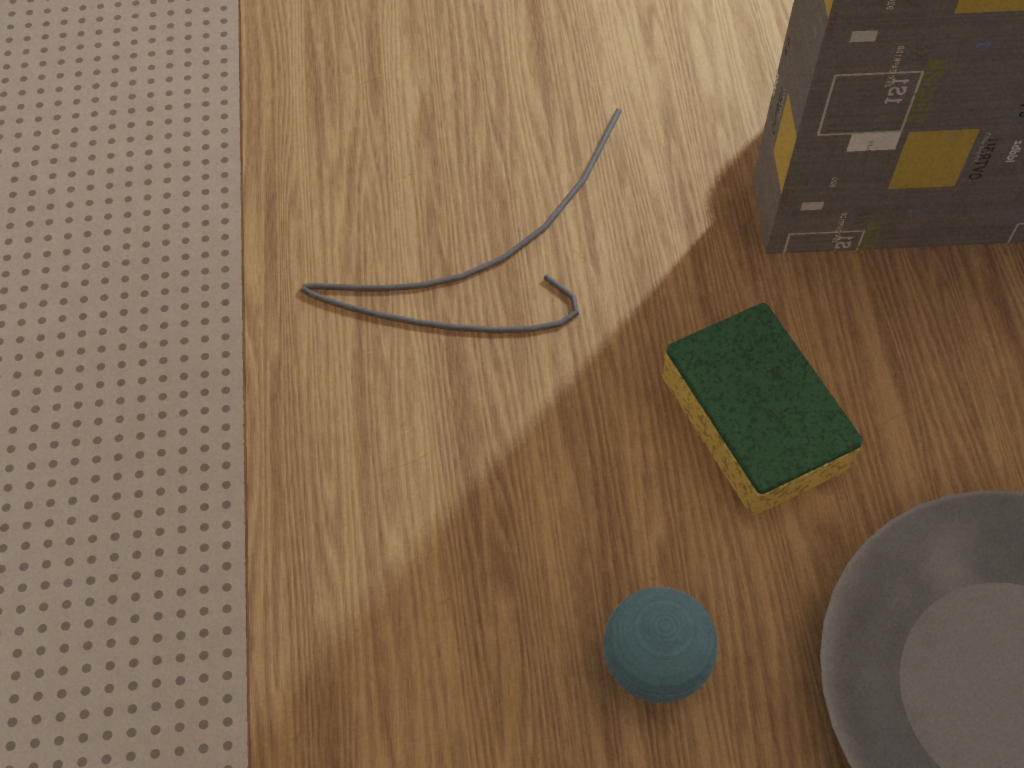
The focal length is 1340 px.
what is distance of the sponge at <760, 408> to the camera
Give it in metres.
0.722 meters
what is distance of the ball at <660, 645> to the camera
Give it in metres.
0.637 meters
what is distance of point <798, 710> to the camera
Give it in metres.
0.676 meters
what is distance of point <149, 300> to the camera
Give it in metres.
1.925 meters
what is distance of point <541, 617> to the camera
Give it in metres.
0.702 meters
